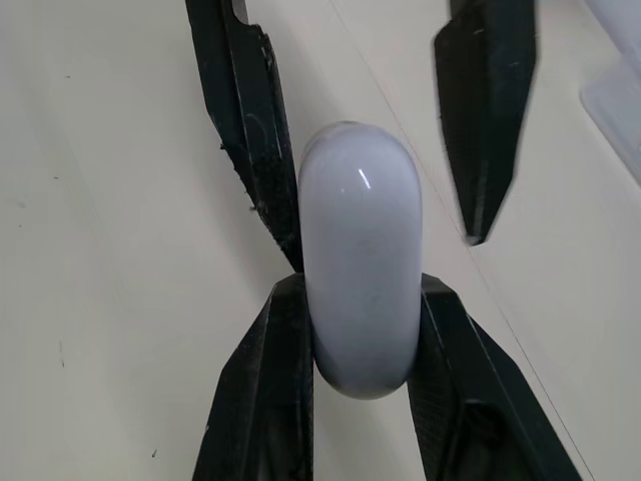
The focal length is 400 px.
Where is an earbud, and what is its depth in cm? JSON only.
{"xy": [359, 185], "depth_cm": 6.4}
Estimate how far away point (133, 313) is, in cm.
17.5
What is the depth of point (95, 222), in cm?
18.4
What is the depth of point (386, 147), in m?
0.067
